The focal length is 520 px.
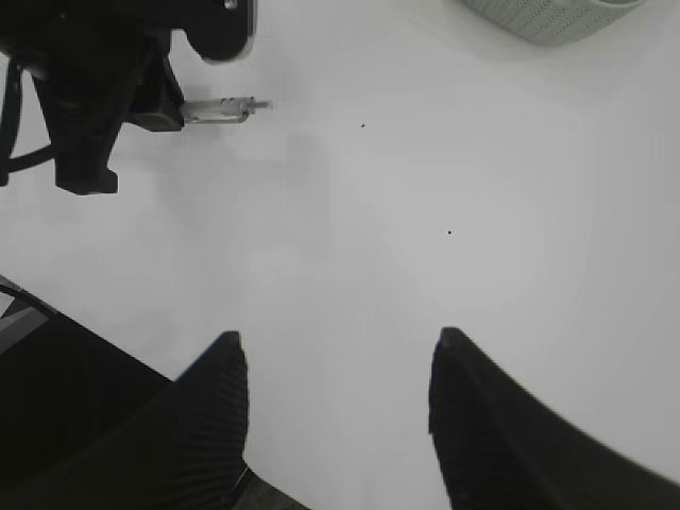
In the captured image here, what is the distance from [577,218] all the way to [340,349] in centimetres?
20.4

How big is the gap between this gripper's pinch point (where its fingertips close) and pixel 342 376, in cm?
26.9

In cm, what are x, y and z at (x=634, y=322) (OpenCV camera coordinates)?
(21.8, 6.5, 39.1)

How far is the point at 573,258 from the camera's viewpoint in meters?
0.394

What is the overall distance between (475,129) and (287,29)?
163 millimetres

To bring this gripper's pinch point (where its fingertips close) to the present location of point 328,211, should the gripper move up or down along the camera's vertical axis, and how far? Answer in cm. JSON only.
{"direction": "up", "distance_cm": 4.3}

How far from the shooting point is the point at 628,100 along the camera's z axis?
408 mm

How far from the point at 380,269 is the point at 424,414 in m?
0.109

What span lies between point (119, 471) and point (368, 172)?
340 millimetres

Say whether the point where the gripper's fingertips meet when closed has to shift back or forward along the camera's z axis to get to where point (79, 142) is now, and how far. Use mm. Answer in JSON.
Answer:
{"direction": "forward", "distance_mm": 107}

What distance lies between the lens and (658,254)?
0.397 m

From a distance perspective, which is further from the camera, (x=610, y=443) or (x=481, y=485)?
(x=610, y=443)

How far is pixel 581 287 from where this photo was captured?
39.2 centimetres

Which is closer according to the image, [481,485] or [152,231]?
[481,485]

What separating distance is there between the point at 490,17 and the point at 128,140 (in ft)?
0.945

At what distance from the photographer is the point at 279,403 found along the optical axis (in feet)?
1.230

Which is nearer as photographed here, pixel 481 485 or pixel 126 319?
pixel 481 485

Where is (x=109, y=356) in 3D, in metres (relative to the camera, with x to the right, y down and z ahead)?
(-0.170, 0.089, 0.386)

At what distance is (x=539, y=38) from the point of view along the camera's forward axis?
39.4 cm

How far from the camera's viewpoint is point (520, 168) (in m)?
0.399

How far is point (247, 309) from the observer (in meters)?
0.380

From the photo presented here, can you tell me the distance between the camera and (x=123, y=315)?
0.376 metres

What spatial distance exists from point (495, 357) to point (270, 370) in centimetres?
16.5

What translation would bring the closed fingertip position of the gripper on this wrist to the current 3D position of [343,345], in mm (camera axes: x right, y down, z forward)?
(3, 55, 259)

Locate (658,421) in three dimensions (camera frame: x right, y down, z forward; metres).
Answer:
(0.232, 0.136, 0.385)
